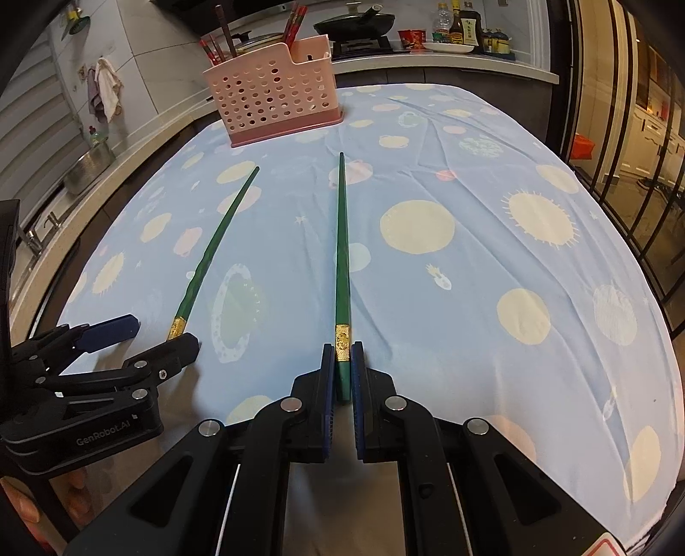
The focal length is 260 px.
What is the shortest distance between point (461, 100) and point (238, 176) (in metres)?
0.406

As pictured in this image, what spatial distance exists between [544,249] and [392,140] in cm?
20.1

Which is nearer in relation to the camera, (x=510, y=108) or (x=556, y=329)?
(x=556, y=329)

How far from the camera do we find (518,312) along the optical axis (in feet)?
0.396

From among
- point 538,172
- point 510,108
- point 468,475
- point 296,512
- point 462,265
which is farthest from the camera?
point 510,108

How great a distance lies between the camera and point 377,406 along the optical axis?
7.7cm

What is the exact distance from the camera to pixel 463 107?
1.069ft

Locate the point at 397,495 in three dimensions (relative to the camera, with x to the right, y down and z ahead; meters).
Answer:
(0.022, 0.085, 0.082)

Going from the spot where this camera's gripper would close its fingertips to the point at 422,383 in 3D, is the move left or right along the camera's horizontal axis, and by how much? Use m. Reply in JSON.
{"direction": "right", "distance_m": 0.034}

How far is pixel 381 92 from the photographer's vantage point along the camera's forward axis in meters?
0.415

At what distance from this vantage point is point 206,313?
15.9 cm

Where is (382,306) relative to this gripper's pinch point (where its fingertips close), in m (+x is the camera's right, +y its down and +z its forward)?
(0.019, -0.026, 0.010)

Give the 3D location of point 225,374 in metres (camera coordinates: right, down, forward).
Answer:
(-0.065, 0.048, 0.130)

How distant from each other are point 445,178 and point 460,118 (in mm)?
187

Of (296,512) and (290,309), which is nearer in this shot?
(296,512)

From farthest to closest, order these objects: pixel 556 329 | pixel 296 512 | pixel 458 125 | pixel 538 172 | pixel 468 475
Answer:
pixel 458 125 → pixel 538 172 → pixel 556 329 → pixel 296 512 → pixel 468 475

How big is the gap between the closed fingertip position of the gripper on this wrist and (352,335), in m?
0.013

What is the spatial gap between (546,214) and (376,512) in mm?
226

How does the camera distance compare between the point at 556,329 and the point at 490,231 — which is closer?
the point at 556,329

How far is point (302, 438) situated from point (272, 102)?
0.395 metres

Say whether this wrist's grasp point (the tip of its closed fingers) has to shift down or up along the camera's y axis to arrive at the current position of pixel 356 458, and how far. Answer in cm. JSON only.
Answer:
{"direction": "down", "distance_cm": 3.6}

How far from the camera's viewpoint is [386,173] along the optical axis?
0.218 m

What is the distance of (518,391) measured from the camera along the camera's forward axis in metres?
0.097

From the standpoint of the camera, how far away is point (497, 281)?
13.5 cm

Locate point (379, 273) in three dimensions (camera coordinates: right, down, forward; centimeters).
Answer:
(2.0, -0.8, 15.3)

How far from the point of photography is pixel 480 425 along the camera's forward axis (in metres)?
0.062

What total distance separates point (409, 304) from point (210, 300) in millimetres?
128
